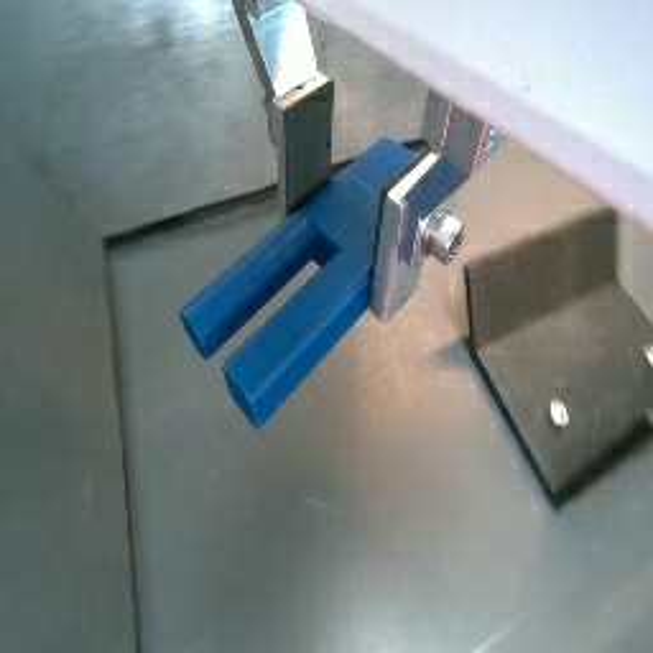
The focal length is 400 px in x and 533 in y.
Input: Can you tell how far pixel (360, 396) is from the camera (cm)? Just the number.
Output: 23.4
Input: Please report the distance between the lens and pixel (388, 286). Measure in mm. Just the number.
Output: 134
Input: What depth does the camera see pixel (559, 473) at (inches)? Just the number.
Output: 8.3
